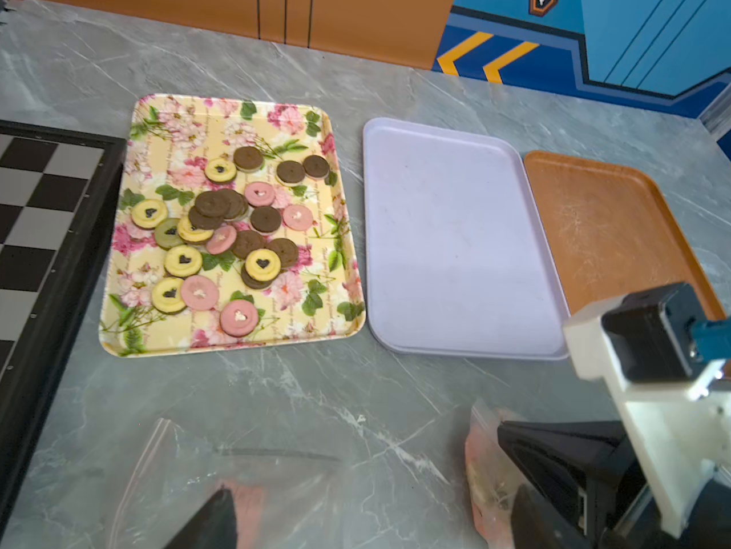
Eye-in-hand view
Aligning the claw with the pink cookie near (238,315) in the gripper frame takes 11.9 cm to the left and 7.8 cm down.
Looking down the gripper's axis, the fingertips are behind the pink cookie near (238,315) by 22.3 cm.
